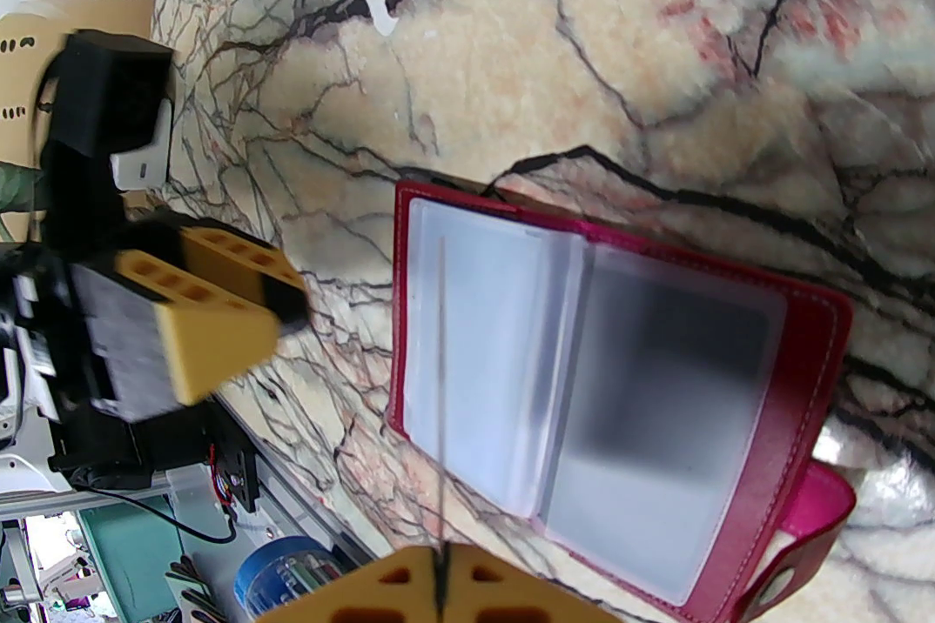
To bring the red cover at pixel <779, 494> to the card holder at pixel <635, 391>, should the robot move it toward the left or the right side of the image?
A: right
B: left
B
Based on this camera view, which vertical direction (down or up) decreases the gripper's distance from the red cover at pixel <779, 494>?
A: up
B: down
B
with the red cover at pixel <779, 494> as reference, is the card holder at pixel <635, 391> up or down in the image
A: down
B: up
B
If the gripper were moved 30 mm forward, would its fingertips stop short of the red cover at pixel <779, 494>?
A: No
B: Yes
A
